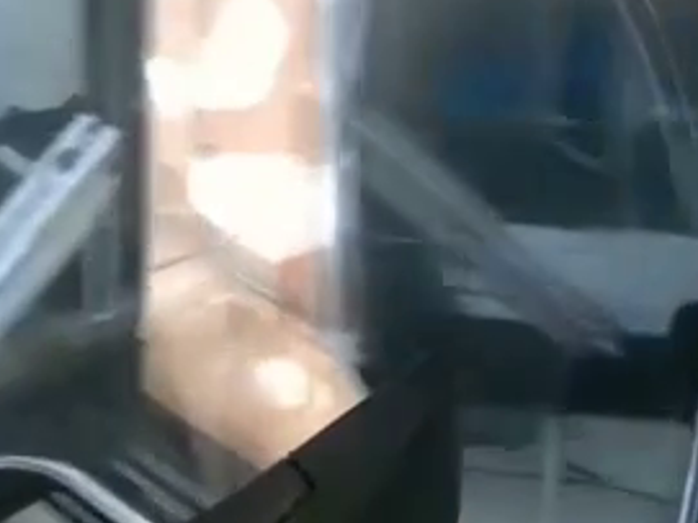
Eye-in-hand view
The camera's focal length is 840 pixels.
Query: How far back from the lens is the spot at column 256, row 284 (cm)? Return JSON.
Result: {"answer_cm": 29}
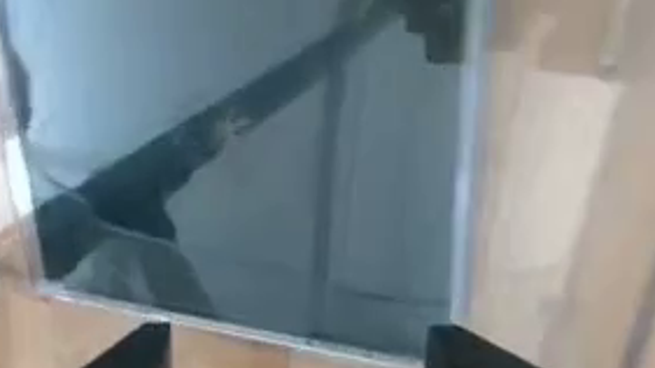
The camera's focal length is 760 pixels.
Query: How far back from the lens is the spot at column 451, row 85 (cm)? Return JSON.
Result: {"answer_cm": 19}
